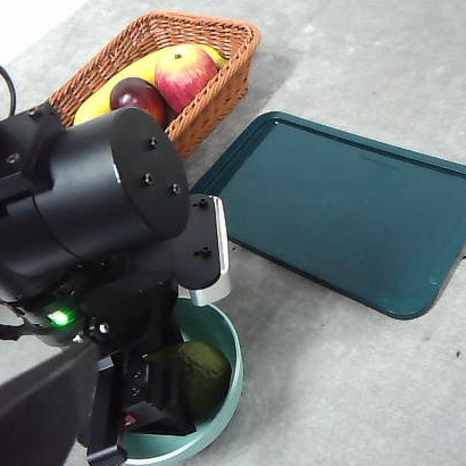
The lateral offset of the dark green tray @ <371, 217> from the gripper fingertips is 77 millimeters to the right.
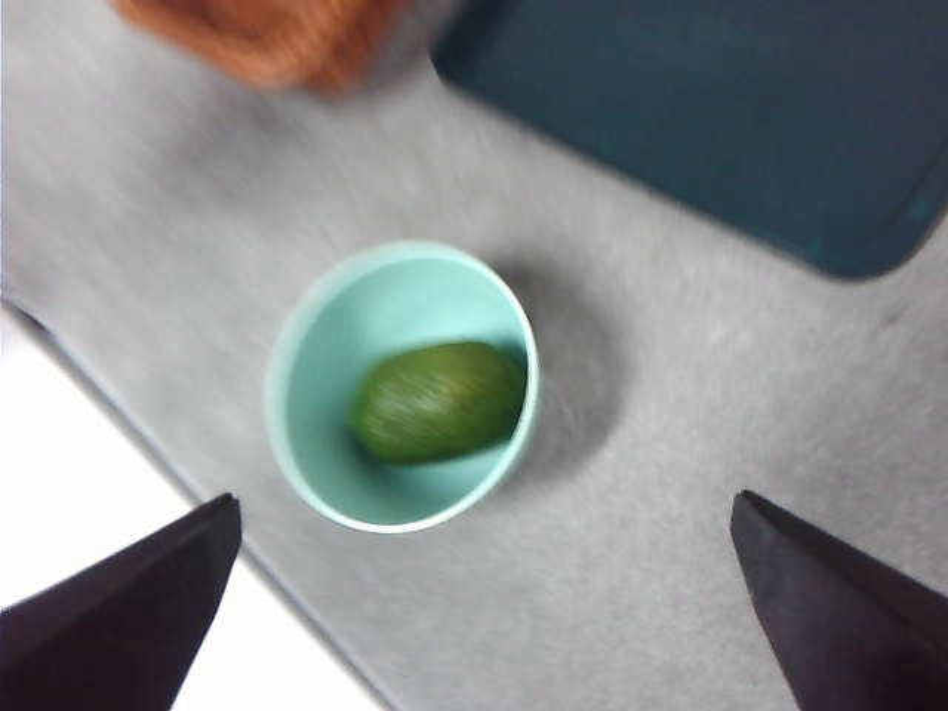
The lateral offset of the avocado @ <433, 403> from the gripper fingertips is 22 millimeters to the left.
